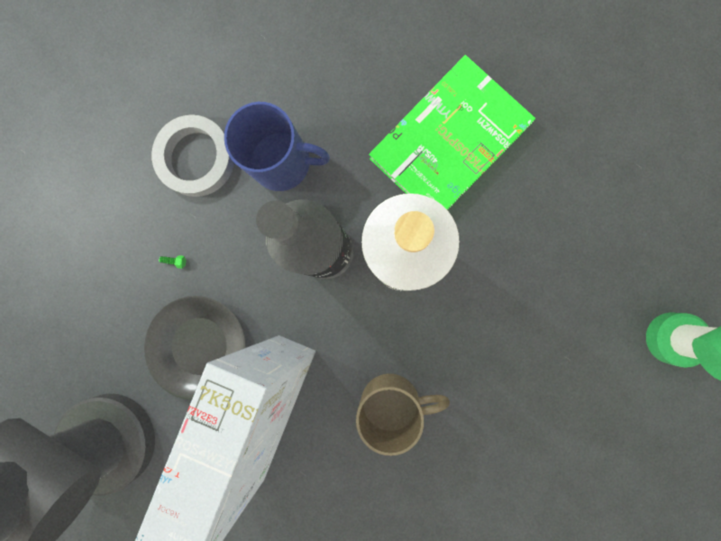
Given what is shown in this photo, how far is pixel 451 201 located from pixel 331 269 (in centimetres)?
20.4

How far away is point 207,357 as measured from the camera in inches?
26.74

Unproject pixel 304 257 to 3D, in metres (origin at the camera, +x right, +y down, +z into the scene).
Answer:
(-0.054, -0.013, 0.462)

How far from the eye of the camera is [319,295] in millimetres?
677

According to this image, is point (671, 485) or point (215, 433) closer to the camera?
point (215, 433)

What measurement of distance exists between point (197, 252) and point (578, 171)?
54.3 cm

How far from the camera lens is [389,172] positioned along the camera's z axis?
0.656 m

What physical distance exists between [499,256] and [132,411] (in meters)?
0.544

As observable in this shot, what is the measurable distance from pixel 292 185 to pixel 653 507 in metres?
0.647

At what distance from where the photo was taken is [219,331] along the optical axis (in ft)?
2.230

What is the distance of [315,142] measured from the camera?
27.06 inches

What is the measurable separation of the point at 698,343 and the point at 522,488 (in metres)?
0.287

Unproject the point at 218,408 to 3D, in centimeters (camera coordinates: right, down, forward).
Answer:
(-12.1, 11.7, 41.1)

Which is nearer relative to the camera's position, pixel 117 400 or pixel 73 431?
pixel 73 431

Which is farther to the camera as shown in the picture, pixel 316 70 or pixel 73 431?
pixel 316 70

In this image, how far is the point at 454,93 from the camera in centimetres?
65.5

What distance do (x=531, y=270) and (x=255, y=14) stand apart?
1.762ft

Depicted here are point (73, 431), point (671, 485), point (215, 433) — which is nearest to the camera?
point (215, 433)

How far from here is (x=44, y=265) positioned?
70.5 centimetres

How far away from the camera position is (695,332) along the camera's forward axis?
1.869 feet

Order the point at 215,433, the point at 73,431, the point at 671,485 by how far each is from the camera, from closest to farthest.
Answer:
the point at 215,433, the point at 73,431, the point at 671,485

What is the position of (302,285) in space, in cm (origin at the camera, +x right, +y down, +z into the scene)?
(-8.2, 2.1, 67.9)

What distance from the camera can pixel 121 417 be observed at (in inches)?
25.66
